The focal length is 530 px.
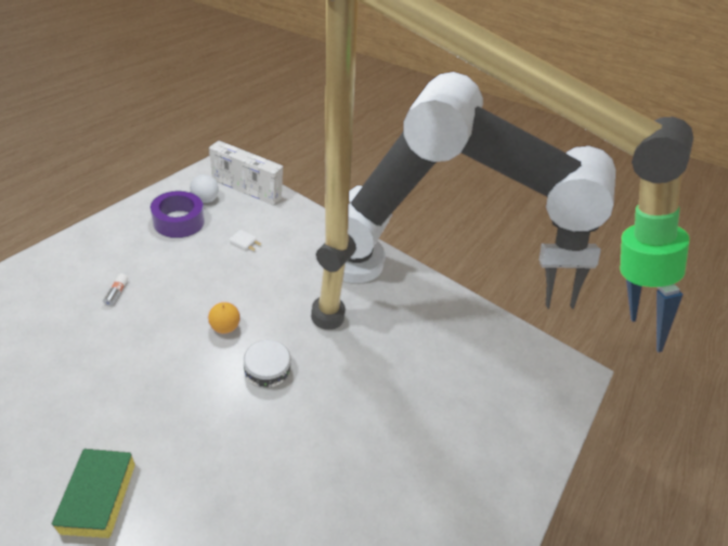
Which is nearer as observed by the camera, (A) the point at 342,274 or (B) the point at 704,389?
(A) the point at 342,274

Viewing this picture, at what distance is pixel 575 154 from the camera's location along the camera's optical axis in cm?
95.4

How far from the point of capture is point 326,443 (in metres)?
0.877

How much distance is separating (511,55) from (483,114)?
294 mm

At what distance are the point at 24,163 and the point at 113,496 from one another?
85.78 inches

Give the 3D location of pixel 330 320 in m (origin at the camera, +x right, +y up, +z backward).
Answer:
(-0.064, -0.092, -1.023)

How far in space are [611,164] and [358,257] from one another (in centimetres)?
50.7

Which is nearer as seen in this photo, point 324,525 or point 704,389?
point 324,525

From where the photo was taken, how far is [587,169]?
0.904 m

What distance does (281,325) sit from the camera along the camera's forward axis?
40.88 inches

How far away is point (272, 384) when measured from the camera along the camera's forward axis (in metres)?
0.928

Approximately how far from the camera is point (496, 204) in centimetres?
264.3

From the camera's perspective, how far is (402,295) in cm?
114.2

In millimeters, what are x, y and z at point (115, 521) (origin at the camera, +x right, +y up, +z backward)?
(-353, -353, -745)

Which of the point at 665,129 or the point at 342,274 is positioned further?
the point at 342,274

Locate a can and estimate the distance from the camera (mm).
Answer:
(267,363), 930 mm

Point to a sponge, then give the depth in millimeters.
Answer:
[94,493], 736 millimeters

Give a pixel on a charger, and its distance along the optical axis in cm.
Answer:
[244,241], 117.5 cm

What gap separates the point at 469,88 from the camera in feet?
2.886

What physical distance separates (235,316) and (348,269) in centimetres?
26.7
